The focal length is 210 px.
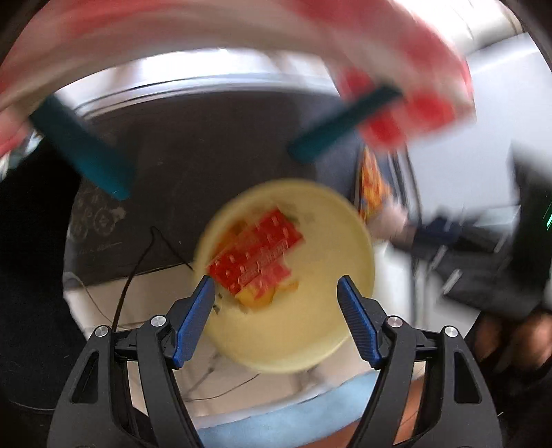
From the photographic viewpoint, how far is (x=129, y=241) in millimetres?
360

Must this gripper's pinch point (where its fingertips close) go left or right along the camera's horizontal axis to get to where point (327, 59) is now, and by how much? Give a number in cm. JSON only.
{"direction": "right", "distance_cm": 3.5}

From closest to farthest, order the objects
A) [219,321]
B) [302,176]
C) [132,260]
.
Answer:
[219,321] → [132,260] → [302,176]

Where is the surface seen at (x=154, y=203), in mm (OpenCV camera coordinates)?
(-245, -41, 383)

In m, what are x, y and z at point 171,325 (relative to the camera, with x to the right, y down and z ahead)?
(-0.043, 0.042, 0.074)

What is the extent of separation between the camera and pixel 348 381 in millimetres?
166

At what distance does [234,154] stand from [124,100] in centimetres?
32.4

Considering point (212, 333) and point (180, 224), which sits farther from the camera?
point (180, 224)

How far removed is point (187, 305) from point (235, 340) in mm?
163

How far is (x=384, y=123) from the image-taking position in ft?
1.017

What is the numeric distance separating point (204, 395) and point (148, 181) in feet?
1.640

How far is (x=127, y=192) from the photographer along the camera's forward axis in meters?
0.346

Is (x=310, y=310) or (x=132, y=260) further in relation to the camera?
(x=132, y=260)

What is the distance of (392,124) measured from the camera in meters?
0.299

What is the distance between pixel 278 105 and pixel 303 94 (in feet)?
0.333

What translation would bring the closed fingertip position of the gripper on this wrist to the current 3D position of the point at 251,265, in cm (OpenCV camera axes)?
(-3.5, 2.9, 19.3)

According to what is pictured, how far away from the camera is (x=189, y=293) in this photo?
1.314 feet

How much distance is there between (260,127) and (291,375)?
0.624 metres

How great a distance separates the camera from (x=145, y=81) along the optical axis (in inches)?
14.50

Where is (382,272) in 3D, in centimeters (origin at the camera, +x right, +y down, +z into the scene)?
(33.2, 15.0, 58.2)

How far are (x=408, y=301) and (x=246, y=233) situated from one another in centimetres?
68.0

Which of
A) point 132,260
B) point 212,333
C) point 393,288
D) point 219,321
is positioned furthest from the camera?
point 393,288

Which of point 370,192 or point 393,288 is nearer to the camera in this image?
point 370,192

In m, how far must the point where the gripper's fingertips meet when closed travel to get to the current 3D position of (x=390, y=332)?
0.079

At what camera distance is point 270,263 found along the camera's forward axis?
0.322 m

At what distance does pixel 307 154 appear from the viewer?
46.7 cm

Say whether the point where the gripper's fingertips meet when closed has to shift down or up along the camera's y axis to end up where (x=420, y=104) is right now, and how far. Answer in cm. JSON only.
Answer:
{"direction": "up", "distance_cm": 21.9}
